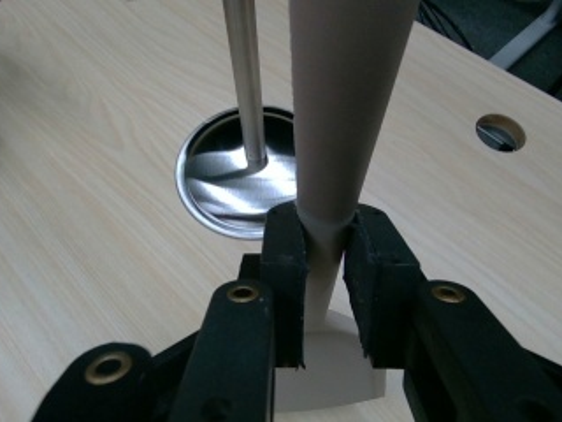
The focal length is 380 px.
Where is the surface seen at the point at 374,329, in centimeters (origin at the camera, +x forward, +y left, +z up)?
(7.8, -1.9, -2.4)

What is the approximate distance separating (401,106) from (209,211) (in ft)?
0.73

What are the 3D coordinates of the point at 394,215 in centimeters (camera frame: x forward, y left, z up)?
(33.1, -9.9, -0.4)

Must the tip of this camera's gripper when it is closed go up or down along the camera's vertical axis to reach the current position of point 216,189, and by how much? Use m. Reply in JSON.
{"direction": "up", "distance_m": 0.026}

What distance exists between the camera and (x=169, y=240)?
32.1 centimetres

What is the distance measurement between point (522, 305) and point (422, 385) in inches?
11.03

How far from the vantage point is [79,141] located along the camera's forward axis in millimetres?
371

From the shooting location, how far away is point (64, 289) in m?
0.30

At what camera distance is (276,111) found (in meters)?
0.38

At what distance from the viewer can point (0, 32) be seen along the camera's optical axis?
0.45 m

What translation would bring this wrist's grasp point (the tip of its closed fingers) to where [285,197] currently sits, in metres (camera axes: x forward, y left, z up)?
(0.224, 0.007, 0.018)

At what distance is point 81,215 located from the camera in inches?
13.11

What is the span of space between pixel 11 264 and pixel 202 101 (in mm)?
224

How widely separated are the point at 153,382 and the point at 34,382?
274 mm

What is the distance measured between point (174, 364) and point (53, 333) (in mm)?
273

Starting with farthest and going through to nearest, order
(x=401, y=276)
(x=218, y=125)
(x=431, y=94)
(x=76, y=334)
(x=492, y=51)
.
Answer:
(x=492, y=51) → (x=431, y=94) → (x=218, y=125) → (x=76, y=334) → (x=401, y=276)

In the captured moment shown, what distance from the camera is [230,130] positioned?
0.37 m

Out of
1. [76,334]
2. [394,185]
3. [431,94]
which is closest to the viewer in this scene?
[76,334]

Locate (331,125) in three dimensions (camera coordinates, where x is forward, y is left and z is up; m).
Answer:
(0.064, -0.009, 0.014)

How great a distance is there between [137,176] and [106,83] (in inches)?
5.14

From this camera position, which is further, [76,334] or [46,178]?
[46,178]

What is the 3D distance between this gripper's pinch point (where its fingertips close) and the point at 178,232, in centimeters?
23.4

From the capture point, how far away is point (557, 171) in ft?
1.16

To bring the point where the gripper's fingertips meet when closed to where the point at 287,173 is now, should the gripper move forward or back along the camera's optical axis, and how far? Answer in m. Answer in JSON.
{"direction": "forward", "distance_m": 0.234}

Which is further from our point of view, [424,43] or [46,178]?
[424,43]

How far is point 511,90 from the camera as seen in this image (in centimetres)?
40.1

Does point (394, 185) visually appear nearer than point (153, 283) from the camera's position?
No
